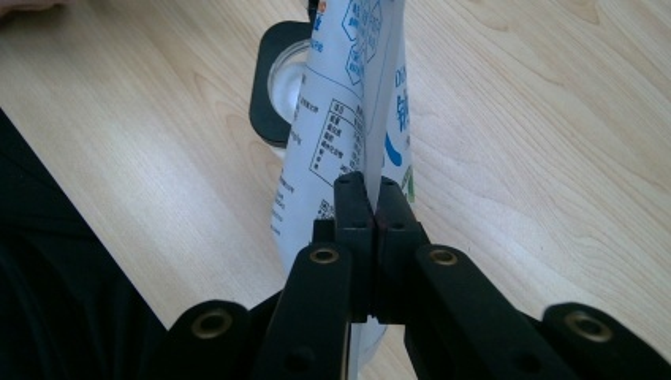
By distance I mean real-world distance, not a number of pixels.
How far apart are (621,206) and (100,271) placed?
428 millimetres

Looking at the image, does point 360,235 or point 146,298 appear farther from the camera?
point 146,298

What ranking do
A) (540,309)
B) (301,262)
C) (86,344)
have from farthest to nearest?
(86,344) → (540,309) → (301,262)

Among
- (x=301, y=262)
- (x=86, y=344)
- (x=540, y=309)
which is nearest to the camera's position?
(x=301, y=262)

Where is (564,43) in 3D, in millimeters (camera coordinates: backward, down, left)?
(-281, -122, -190)

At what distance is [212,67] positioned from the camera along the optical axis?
0.920 feet

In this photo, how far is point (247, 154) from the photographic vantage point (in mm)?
272

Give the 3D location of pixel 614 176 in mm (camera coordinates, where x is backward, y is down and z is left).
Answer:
(-268, -11, -221)

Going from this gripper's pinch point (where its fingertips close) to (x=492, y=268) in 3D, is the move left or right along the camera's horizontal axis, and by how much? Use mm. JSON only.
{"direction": "right", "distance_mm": 112}

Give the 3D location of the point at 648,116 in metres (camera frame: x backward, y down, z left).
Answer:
(-0.274, -0.060, -0.252)

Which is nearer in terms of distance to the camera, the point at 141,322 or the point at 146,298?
the point at 146,298

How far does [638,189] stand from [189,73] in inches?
14.56

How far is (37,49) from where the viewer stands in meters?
0.283

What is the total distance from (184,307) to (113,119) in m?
0.161

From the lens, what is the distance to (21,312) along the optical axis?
0.262 meters

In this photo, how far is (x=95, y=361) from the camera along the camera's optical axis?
0.279 meters

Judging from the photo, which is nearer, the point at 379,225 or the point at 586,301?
the point at 379,225

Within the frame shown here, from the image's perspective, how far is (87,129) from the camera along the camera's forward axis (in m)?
0.274

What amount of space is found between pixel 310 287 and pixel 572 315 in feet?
0.151

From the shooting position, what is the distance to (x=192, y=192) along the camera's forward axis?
0.879ft

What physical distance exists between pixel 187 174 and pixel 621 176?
13.45 inches

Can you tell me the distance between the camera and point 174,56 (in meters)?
0.282

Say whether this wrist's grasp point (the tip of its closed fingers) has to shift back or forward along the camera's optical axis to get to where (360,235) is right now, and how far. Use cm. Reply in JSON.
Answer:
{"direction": "back", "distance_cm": 3.2}

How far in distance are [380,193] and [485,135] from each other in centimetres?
21.0

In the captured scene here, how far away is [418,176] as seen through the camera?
269 mm

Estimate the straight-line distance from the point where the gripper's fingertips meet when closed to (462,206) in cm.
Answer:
17.9

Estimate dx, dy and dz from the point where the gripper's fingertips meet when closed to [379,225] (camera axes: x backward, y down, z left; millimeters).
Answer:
(30, 0, -2)
